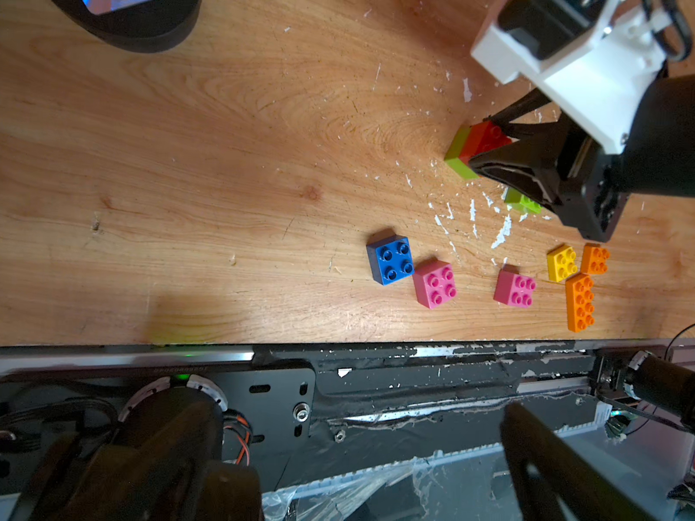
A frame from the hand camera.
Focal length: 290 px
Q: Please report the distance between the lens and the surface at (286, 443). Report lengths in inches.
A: Approx. 10.0 in
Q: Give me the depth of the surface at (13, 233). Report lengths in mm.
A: Approx. 174 mm
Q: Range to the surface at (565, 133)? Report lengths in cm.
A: Approx. 17.4 cm
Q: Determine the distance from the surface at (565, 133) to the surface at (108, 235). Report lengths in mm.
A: Approx. 292 mm
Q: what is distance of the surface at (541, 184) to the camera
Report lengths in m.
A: Approx. 0.195 m
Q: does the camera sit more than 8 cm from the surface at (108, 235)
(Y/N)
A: Y
